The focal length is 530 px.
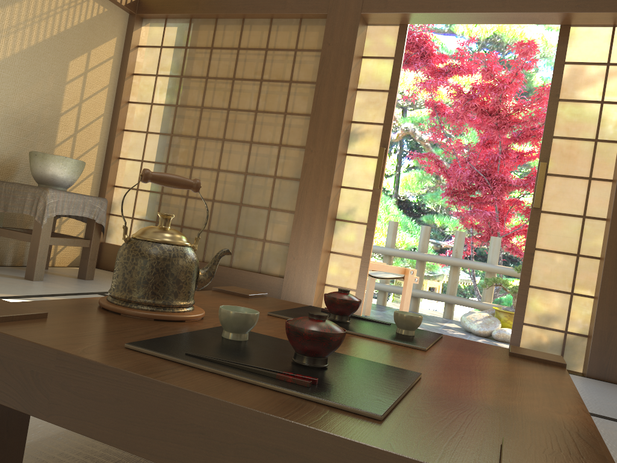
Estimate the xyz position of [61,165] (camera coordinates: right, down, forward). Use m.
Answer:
(-1.64, -0.44, 3.55)

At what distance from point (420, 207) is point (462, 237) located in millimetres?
3650

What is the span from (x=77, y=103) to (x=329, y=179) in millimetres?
2145

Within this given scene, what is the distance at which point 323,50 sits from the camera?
396cm

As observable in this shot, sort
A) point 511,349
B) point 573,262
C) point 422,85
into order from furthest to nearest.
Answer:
point 422,85 > point 573,262 > point 511,349

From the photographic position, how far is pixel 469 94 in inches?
237

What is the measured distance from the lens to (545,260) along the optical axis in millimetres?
3506

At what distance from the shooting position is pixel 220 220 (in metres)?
4.29

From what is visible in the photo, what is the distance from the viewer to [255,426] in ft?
2.03

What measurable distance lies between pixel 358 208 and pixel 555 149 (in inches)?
54.7

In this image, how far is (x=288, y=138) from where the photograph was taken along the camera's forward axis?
4120mm

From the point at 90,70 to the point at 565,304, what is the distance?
3.97m

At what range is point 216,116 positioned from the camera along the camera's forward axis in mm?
4369

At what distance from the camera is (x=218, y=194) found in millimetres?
4312

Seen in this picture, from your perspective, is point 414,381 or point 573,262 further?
point 573,262

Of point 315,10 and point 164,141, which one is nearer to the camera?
point 315,10

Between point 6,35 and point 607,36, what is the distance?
3999 millimetres

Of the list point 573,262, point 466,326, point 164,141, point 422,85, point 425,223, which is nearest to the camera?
point 573,262

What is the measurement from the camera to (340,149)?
3901 mm

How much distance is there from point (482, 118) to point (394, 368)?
5843mm

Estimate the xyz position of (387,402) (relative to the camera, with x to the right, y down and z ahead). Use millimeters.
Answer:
(105, 229, 717)

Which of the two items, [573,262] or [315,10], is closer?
[573,262]

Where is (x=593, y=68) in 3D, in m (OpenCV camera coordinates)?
(1.86, -1.06, 3.48)
